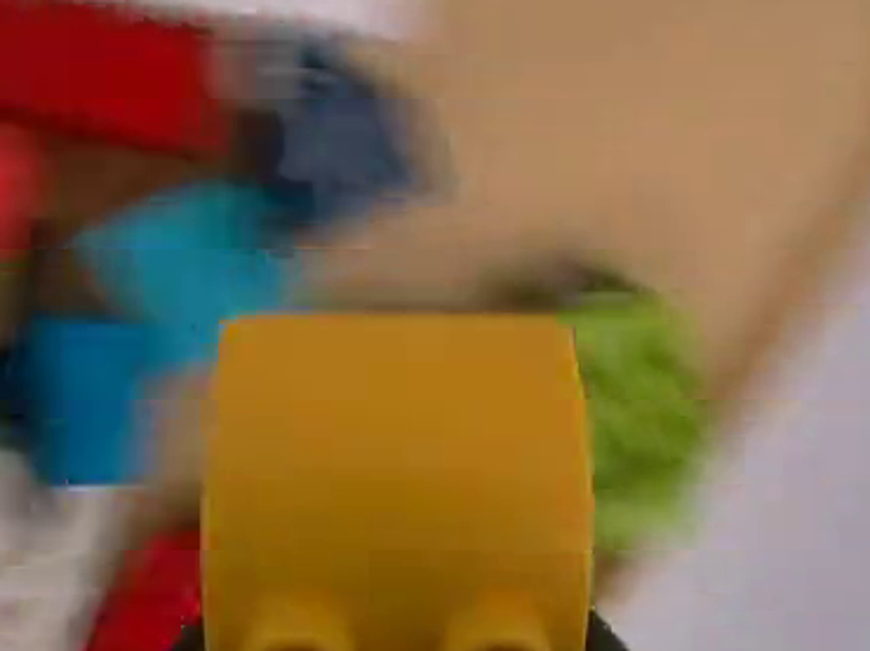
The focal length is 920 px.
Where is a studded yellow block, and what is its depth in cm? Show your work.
Location: (398, 511)
Endpoints: (205, 601), (586, 601)
Size in the image = 586 - 205 = 381 px
Physical size ~ 3.2 cm
Depth = focal length * physical size / size in the image = 920 * 3.2 / 381 = 7.7 cm
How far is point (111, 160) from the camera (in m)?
0.19
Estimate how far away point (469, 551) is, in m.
0.08
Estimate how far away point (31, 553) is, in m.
0.19
